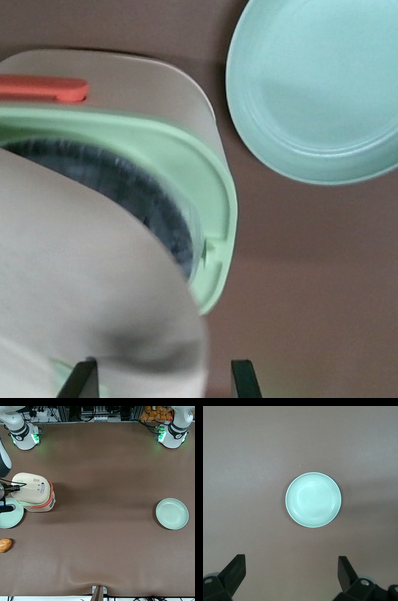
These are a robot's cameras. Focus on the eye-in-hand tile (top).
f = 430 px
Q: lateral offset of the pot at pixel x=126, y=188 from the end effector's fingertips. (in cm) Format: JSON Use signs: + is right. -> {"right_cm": -2.6}
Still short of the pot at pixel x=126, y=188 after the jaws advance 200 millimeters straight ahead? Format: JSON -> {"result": false}
